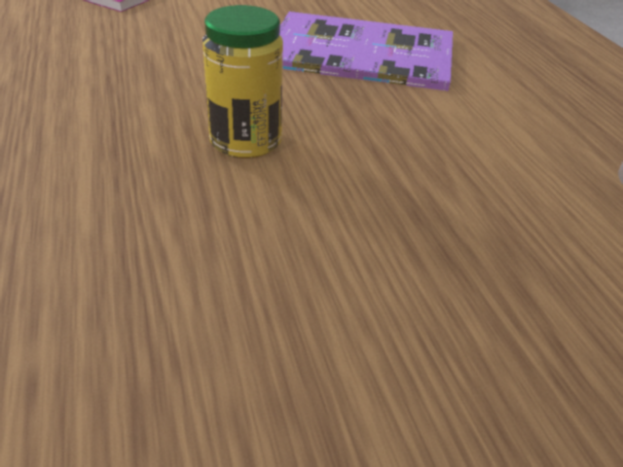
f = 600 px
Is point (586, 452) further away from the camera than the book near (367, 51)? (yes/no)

No

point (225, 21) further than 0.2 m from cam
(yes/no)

Yes

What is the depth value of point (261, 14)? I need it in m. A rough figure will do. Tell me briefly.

About 0.54 m.

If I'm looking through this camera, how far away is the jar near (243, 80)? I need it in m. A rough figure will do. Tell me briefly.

Looks like 0.53 m.

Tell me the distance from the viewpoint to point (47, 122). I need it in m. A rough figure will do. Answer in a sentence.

Its depth is about 0.62 m.

